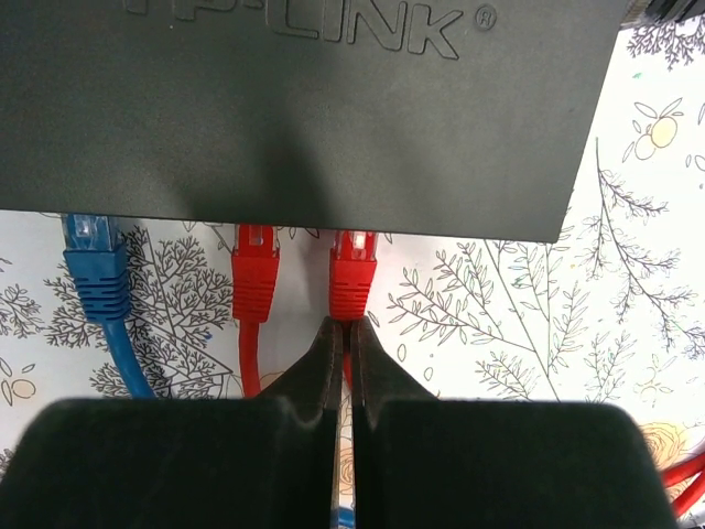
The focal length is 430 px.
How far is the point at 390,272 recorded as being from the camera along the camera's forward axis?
0.149 m

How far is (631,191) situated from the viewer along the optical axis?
0.499ft

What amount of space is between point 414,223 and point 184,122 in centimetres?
6.1

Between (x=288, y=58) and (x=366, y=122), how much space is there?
2.2 centimetres

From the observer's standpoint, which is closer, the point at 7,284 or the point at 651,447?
the point at 7,284

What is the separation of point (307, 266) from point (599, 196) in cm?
10.5

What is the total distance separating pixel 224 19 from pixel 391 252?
8.4 cm

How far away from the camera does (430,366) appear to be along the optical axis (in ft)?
0.546

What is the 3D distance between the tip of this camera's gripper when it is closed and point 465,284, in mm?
44

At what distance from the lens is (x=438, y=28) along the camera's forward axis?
0.310ft

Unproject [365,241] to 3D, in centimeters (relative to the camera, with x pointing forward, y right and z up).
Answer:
(12.7, 0.4, 0.8)

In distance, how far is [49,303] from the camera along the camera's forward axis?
13.4 cm

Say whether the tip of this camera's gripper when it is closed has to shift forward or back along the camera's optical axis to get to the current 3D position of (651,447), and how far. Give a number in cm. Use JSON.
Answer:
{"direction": "forward", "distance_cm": 5.7}

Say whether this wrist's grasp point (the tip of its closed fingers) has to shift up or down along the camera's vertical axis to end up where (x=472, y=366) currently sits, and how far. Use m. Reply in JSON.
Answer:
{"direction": "down", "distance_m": 0.019}

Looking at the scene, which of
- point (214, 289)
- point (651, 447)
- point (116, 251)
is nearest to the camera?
point (116, 251)

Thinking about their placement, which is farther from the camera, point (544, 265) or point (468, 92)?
point (544, 265)

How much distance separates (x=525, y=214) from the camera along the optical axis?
0.398ft

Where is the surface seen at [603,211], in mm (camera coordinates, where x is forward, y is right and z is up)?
(153, 89, 21)

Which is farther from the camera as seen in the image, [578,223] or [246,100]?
[578,223]

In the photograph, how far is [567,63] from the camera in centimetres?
10.1

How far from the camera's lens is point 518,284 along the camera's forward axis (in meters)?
0.159

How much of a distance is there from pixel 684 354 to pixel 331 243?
165 millimetres

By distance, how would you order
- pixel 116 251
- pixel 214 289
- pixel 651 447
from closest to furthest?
1. pixel 116 251
2. pixel 214 289
3. pixel 651 447

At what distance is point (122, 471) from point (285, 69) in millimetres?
85

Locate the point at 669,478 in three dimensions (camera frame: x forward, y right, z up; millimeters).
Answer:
(214, 158, -105)

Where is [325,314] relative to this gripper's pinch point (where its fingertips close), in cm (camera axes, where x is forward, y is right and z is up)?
(0.1, -0.8, 0.3)

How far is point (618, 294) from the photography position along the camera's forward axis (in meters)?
0.168
